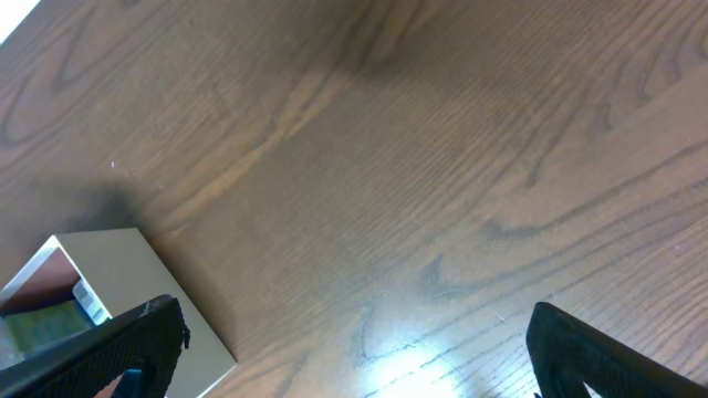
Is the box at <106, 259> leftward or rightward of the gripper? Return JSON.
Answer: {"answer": "left"}
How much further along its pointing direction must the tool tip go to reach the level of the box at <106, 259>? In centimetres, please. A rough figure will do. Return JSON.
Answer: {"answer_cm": 21}
